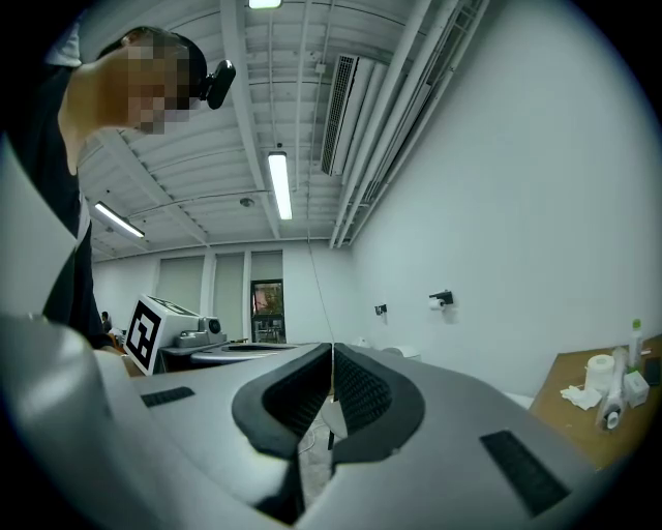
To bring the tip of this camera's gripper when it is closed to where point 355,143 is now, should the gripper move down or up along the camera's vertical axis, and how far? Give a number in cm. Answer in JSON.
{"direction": "up", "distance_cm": 128.5}

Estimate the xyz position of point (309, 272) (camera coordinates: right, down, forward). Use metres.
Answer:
(-0.478, 0.148, 3.221)

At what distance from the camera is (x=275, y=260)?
331.3 cm

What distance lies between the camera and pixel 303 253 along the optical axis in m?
3.345

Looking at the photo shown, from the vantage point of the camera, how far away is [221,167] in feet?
5.061

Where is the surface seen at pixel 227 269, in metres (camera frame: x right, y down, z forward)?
(-2.341, 0.087, 3.068)

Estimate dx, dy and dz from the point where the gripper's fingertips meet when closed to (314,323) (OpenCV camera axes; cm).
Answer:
(-33.8, 106.9, 280.4)

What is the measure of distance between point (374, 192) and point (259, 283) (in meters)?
2.805

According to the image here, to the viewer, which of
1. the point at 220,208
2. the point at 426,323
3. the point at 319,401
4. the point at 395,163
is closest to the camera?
the point at 319,401

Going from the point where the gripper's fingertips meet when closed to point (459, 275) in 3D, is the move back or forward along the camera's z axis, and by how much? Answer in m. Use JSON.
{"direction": "forward", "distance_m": 0.852}

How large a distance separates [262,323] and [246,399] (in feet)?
11.125

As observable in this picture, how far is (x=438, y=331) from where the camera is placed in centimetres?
115.3

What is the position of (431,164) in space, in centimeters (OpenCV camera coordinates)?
(87.0, -89.3, 108.8)

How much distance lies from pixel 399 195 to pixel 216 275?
3.764 meters

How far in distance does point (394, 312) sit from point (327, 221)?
2.108 m

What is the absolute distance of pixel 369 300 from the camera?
8.587ft

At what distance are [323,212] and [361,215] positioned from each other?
0.705m

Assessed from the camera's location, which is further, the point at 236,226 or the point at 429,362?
the point at 236,226

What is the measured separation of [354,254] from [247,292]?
237.9 centimetres

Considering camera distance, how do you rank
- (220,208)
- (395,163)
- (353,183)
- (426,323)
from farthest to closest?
(220,208), (353,183), (395,163), (426,323)

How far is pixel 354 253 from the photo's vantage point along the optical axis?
334.3cm

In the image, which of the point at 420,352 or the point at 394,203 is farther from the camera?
the point at 394,203

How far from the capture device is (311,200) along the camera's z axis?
2.461 meters

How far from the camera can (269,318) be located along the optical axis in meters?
2.957

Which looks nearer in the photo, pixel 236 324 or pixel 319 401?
pixel 319 401

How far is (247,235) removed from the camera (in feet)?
10.102

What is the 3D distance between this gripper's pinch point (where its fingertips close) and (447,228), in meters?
1.349
